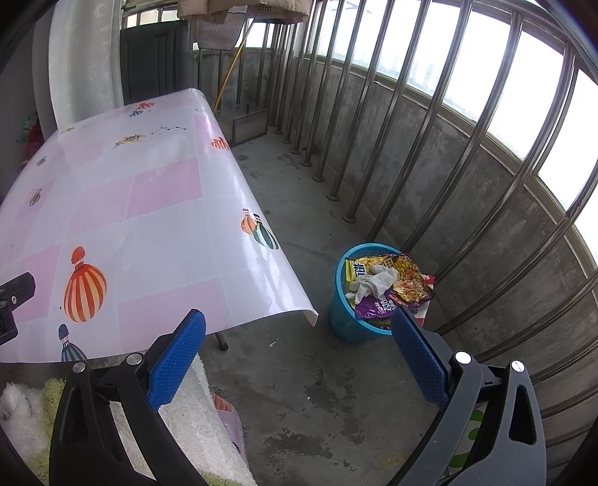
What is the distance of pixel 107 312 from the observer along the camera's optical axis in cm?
13.4

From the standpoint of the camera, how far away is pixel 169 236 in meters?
0.193

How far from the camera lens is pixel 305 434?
17.55 inches

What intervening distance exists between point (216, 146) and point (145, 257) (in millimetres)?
217

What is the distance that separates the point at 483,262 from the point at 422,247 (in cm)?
26.2

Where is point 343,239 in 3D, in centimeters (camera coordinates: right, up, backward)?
(18.0, 2.9, -89.8)

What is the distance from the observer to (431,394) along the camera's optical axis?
0.197ft

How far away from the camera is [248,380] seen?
523 mm

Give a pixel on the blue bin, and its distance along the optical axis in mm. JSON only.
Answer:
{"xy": [345, 325], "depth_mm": 537}

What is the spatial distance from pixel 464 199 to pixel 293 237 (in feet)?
2.044

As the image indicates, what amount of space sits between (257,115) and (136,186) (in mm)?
1273

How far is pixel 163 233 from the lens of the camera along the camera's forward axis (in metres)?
0.193

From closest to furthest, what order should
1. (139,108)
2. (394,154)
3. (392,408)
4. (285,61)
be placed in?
(139,108)
(392,408)
(394,154)
(285,61)

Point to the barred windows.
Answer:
[467, 75]

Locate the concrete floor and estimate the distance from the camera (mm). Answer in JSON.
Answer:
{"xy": [318, 392], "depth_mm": 528}

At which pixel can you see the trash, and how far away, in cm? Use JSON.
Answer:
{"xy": [388, 283], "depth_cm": 52.0}

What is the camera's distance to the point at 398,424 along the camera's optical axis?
473mm

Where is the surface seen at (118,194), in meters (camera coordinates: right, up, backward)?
(-0.227, 0.066, -0.220)

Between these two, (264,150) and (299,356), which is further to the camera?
(264,150)

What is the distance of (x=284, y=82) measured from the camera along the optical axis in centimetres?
119.8

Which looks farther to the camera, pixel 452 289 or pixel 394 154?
pixel 394 154
